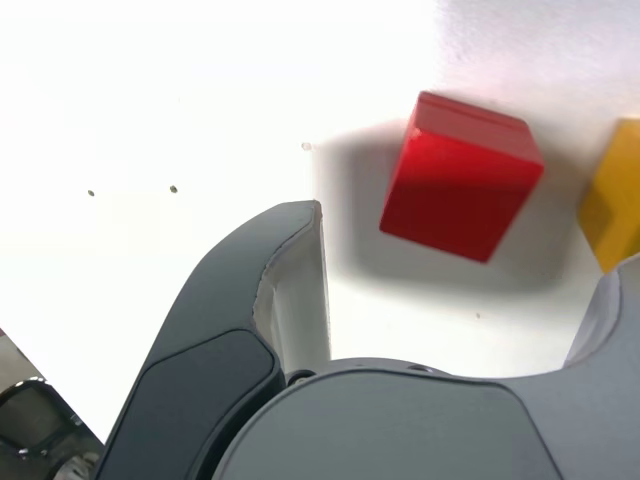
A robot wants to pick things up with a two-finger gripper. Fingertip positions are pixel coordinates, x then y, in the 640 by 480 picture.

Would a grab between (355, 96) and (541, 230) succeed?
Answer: Yes

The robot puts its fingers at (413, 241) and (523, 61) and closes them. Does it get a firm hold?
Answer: Yes

